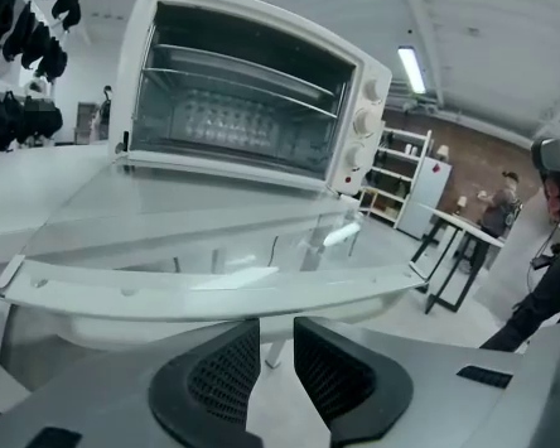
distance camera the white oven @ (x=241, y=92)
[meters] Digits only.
0.26

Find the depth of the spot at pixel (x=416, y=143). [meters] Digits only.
3.24

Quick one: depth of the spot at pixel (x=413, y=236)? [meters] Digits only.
3.36

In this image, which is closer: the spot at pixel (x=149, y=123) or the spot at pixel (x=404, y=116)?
spot at pixel (x=149, y=123)

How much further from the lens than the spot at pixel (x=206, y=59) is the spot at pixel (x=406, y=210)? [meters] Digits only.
3.18

